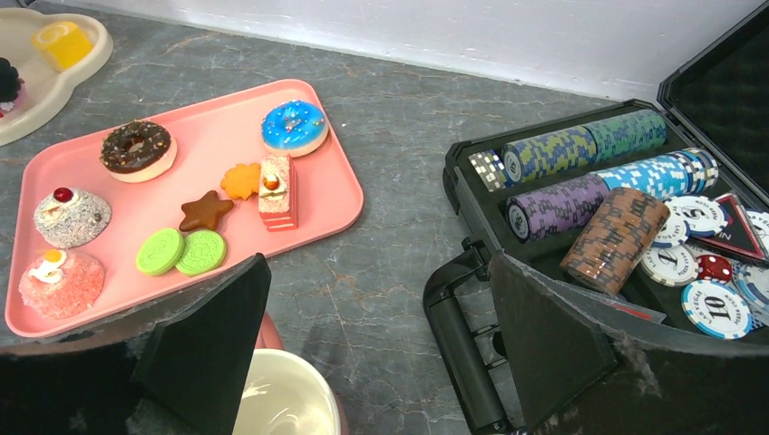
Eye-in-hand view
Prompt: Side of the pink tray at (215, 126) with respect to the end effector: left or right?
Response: left

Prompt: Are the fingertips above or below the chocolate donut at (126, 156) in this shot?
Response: Below.

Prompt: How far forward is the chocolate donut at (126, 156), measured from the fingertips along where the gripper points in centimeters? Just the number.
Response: 20.1

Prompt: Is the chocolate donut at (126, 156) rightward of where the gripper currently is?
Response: No.

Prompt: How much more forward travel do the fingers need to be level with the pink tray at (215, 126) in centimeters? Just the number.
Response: 27.2

